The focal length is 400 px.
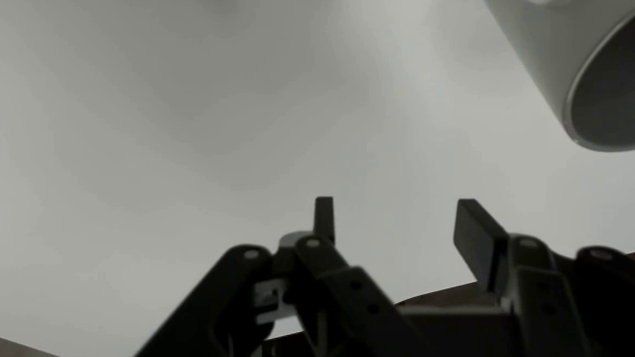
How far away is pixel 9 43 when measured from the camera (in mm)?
238

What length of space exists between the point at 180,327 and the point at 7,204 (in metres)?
0.347

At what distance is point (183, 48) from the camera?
9.86 inches

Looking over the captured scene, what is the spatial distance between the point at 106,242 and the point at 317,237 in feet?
1.147

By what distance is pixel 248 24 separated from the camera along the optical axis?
0.795 feet

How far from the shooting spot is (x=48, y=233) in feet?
1.254

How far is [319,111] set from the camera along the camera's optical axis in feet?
0.984

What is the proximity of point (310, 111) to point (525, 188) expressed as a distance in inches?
9.95

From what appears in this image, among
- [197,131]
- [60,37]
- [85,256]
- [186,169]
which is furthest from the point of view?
[85,256]

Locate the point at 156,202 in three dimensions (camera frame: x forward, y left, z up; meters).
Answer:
(0.364, 0.146, -0.022)

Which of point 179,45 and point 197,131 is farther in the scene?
point 197,131

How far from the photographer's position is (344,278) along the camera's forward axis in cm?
9.9

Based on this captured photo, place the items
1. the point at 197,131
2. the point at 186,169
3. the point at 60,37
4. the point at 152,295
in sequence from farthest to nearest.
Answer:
the point at 152,295, the point at 186,169, the point at 197,131, the point at 60,37

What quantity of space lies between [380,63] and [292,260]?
0.189 m

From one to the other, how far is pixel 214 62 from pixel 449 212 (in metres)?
0.292

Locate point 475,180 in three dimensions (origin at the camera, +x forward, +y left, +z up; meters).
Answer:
(0.387, -0.154, -0.002)

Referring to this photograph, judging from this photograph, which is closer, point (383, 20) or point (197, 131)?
point (383, 20)

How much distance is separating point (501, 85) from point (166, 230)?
329 mm

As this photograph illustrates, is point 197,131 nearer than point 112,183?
Yes

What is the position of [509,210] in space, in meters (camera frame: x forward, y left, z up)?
(0.438, -0.213, -0.035)

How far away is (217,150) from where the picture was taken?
32.1 centimetres

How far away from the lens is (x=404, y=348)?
74 millimetres

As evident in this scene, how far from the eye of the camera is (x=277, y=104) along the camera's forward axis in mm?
290
